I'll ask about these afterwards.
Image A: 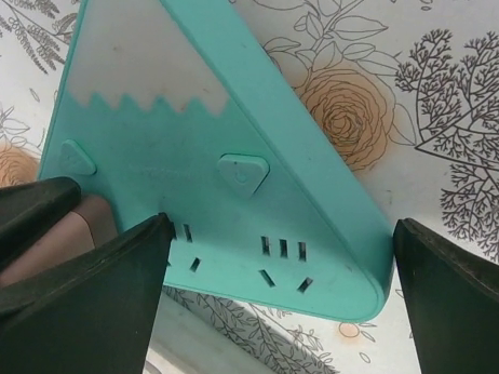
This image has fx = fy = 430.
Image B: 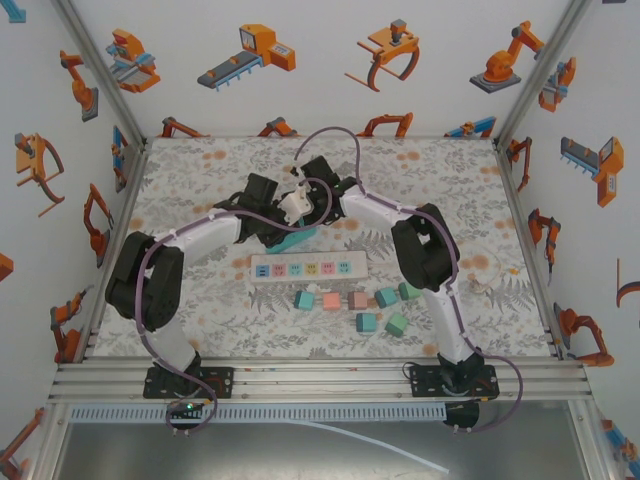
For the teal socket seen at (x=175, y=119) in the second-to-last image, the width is 0.112 metres.
